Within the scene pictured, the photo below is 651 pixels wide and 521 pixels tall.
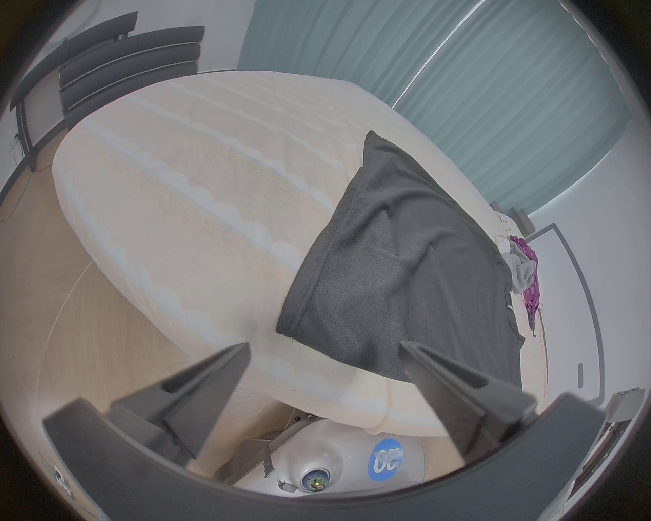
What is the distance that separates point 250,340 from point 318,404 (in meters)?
0.07

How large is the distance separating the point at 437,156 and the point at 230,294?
0.98 meters

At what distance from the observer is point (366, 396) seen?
120 millimetres

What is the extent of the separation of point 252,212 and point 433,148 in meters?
1.13

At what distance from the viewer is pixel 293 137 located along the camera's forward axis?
21.2cm

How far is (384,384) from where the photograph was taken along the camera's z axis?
12.5cm

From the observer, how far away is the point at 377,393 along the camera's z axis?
12.2 cm

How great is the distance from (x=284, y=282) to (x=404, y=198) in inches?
9.28

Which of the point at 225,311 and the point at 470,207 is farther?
the point at 470,207

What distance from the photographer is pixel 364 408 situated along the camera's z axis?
120 mm

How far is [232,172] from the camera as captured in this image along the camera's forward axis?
0.467ft

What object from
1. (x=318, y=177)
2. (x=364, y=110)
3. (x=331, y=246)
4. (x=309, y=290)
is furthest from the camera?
(x=364, y=110)

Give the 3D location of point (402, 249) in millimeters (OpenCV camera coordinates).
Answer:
(91, -13, 196)

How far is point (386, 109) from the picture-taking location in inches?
30.10

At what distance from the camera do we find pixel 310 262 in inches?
5.55

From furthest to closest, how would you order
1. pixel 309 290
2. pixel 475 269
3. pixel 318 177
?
pixel 475 269
pixel 318 177
pixel 309 290

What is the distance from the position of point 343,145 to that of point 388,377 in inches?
12.82

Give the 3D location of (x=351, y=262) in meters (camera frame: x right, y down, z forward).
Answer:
(0.023, 0.002, 0.154)

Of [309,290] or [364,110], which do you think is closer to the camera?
[309,290]

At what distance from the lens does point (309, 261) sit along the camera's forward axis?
141mm

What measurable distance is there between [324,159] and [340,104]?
14.47 inches

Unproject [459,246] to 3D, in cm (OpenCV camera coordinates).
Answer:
(26.7, -2.7, 29.6)

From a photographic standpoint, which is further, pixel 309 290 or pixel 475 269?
pixel 475 269
